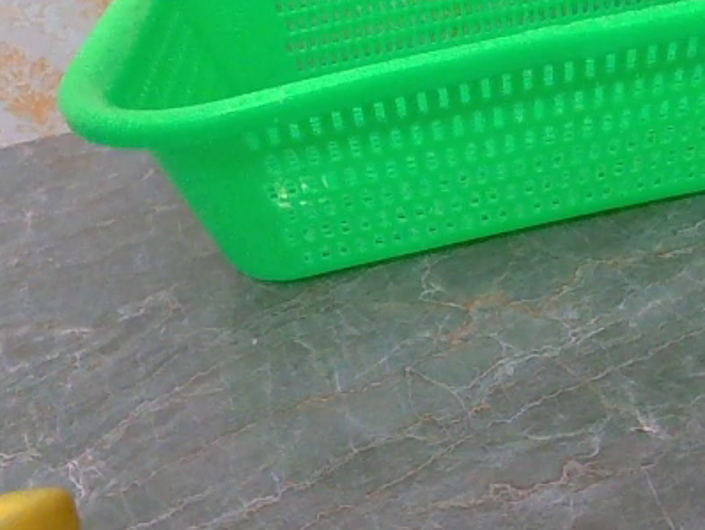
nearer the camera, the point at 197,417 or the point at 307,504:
the point at 307,504
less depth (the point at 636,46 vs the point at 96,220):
the point at 636,46
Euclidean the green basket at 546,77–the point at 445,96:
3.4 cm
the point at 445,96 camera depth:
22.1 cm
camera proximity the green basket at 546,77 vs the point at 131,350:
the green basket at 546,77
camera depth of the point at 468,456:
21.2 cm
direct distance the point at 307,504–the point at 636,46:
17.5 cm
